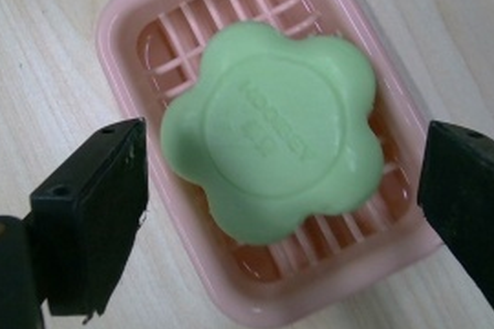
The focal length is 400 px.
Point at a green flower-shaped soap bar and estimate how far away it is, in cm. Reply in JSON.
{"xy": [269, 139], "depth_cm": 10.9}
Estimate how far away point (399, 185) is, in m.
0.137
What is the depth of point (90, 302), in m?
0.067
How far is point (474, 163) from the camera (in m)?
0.075
